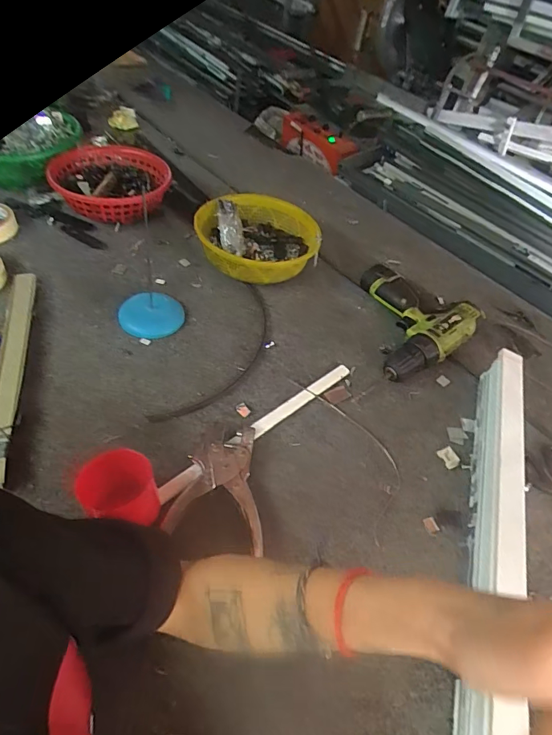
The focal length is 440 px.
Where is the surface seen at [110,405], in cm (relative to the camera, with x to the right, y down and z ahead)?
(-18.6, 4.3, 49.5)

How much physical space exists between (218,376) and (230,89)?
1.900 meters

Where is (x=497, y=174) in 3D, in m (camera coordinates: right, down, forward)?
(0.899, -0.786, 1.781)

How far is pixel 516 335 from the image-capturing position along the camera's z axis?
72.1 cm

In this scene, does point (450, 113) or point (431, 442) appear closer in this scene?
point (431, 442)

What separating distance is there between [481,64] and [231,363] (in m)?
1.952

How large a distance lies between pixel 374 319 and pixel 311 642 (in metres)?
0.495

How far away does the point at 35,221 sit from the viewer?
2.184 feet

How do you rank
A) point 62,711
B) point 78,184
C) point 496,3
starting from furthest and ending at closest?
point 496,3 → point 78,184 → point 62,711

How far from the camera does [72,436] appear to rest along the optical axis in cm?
46.0

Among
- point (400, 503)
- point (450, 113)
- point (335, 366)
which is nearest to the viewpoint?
point (400, 503)

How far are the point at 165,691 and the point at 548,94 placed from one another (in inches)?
84.89

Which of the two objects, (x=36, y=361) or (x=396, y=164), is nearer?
(x=36, y=361)

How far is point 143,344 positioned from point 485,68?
1989 mm

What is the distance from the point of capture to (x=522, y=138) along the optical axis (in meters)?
1.799

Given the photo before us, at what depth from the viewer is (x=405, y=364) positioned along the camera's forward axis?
579 mm

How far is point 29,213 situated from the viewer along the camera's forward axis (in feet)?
2.204

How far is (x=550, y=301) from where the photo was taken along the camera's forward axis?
1312 millimetres

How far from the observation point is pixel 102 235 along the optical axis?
2.224 ft

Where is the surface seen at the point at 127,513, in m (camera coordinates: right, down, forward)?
(-0.125, 0.122, 0.368)

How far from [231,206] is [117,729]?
62.2 centimetres

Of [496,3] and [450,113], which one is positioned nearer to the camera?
[496,3]

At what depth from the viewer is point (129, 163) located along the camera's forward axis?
2.459 ft
